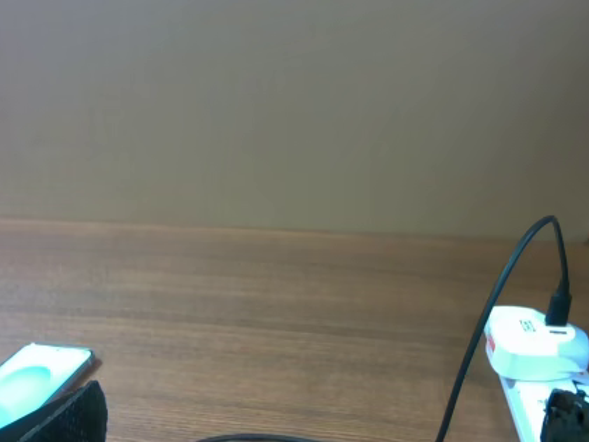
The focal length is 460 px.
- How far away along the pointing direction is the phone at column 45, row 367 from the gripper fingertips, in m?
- 0.220 meters
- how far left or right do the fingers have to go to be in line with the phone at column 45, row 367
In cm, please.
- 23.1 centimeters left
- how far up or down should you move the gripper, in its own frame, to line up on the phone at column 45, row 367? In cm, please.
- 17.3 centimeters down
